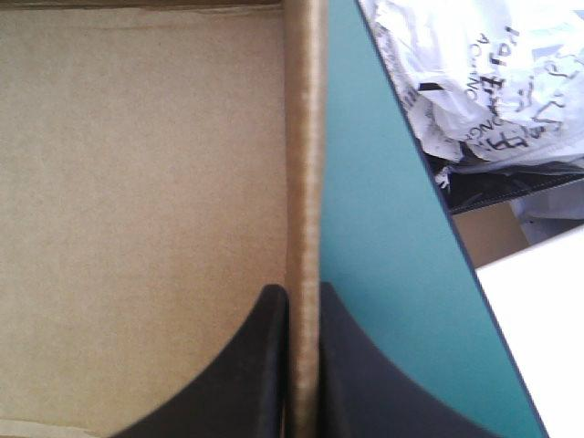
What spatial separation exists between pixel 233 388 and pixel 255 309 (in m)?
0.030

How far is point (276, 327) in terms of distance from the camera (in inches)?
3.70

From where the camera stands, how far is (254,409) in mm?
66

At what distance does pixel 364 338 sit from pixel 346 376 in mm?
16

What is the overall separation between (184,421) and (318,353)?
3.1cm

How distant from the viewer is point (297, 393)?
0.088m

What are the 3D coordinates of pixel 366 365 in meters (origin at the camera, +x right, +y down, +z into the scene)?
(0.013, 0.030, 0.080)

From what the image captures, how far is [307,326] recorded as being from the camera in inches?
3.81

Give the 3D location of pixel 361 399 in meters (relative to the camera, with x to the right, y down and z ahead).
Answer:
(0.011, 0.031, 0.069)

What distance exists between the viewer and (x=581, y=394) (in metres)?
0.243

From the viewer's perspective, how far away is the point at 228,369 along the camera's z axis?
3.11 inches

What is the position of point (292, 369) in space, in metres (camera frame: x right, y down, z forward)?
(0.000, 0.035, 0.091)

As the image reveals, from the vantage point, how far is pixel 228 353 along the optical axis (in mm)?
85

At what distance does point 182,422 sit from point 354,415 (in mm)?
24

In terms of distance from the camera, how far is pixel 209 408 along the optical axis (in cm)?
6.7

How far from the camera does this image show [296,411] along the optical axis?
89mm
